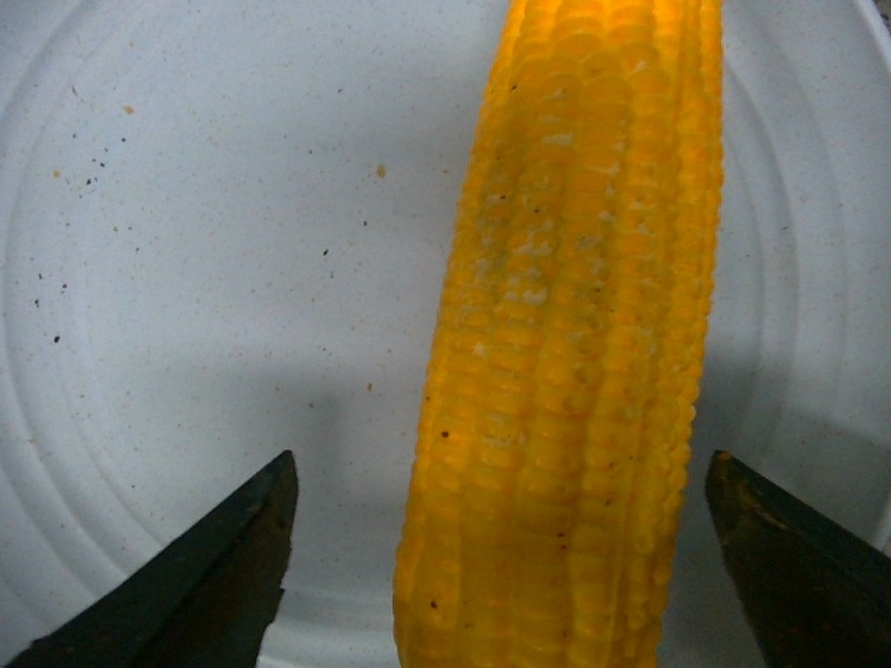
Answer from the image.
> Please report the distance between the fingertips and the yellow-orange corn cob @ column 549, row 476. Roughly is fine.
2 cm
